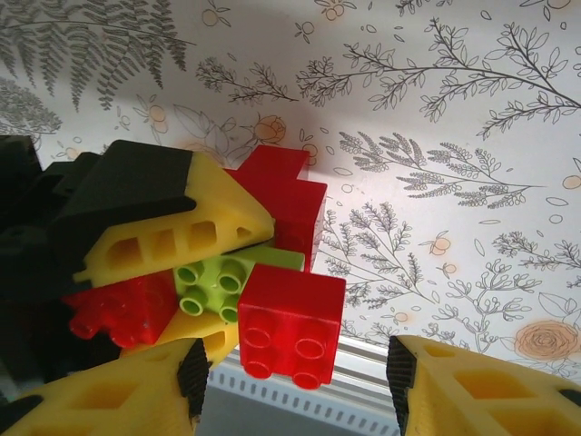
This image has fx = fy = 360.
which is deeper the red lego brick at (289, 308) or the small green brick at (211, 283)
My answer is the small green brick.
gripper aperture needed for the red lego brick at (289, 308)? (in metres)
roughly 0.031 m
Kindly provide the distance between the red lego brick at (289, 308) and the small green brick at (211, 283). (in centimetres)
Roughly 3.9 cm in a straight line.
